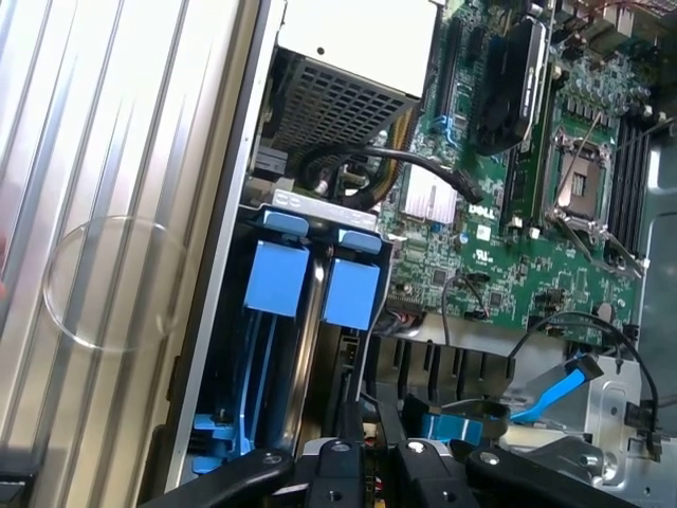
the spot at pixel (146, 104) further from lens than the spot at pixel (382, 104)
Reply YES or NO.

YES

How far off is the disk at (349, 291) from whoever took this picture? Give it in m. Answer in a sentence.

It's roughly 0.171 meters from the lens.

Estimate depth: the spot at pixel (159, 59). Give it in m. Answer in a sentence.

The depth is 0.307 meters.

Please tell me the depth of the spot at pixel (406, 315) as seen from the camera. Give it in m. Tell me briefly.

Around 0.329 meters.

